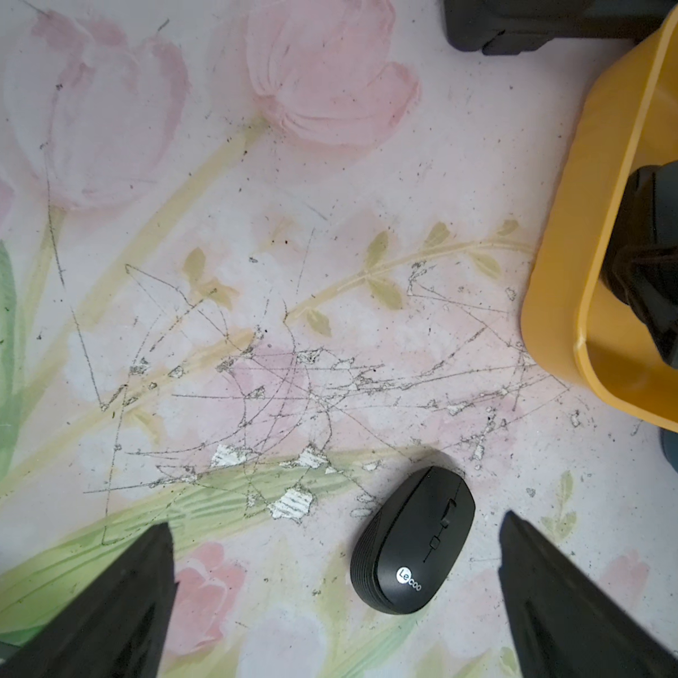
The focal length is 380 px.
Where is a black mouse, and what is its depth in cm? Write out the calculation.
Position in the image: (412, 538)
Opposite edges: (374, 514), (452, 565)
Apparent span = sqrt((452 - 374)**2 + (565 - 514)**2) = 93 px
True span ~ 5.9 cm
Depth = focal length * true span / apparent span = 380 * 5.9 / 93 = 24.1 cm
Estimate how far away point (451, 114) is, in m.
0.259
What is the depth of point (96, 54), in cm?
20.6
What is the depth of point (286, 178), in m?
0.234
